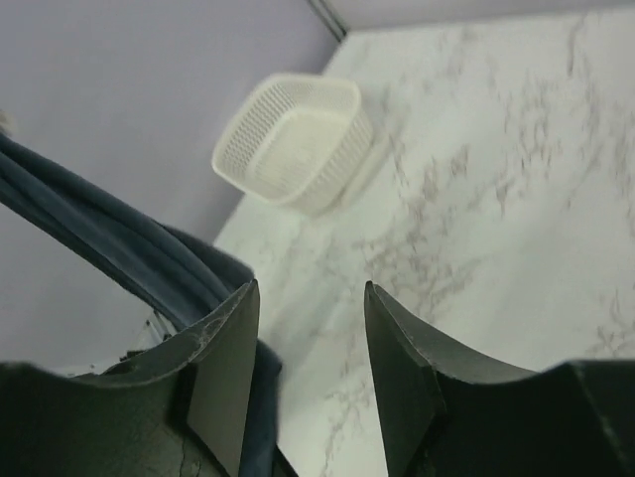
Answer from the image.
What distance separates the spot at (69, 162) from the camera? 68.9 cm
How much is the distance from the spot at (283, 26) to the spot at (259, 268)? 52.9 cm
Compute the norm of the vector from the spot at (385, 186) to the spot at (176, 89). 46.0 cm
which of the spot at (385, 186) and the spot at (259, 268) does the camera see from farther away The spot at (259, 268)
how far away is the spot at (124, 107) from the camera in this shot 70.9 cm
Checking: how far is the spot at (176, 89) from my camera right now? 75.0 cm
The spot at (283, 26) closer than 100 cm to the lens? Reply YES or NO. YES
